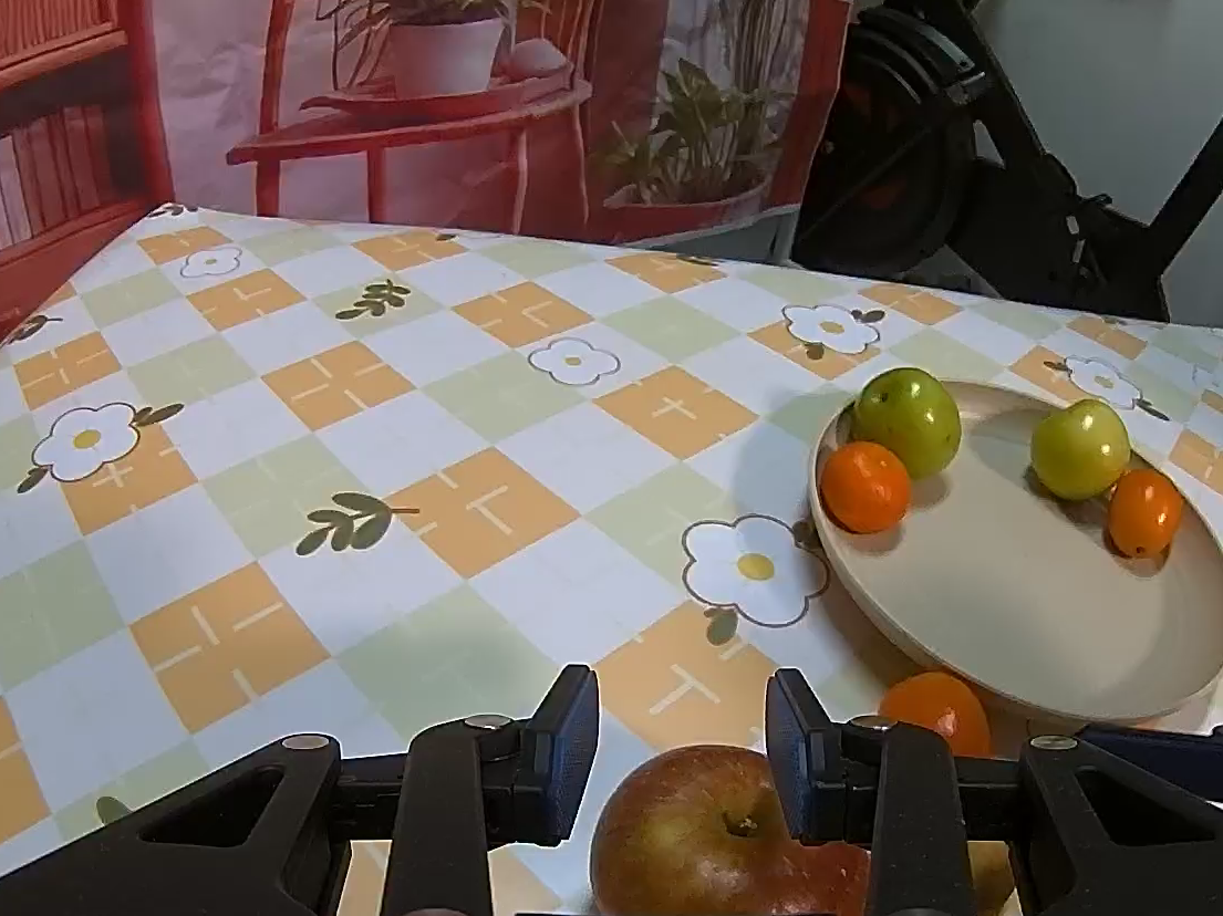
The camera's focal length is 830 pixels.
If the true camera distance of the exercise bike seen at 900,189 were mistakenly recorded as the distance of the small orange seen at 862,485, would the recorded value for the small orange seen at 862,485 be too high or too low? Answer: too high
First claim: the exercise bike seen at 900,189 is closer to the camera than the small orange seen at 862,485. Second claim: the small orange seen at 862,485 is closer to the camera than the exercise bike seen at 900,189. Which should be rejected, the second claim or the first claim? Answer: the first claim
If this picture were rotated 90 degrees clockwise, which of the red apple seen at 691,839 or the exercise bike seen at 900,189 would be further left? Answer: the red apple
If this photo were rotated a quarter turn anticlockwise, which part would the small orange seen at 862,485 end up in, bottom or top? Answer: top
In the camera view, does sliding the exercise bike seen at 900,189 away from the red apple seen at 691,839 mean moving it left or right? Answer: right
Using top-left origin pixel coordinates, which of the red apple seen at 691,839 or the small orange seen at 862,485 has the maximum vertical coordinate? Answer: the red apple
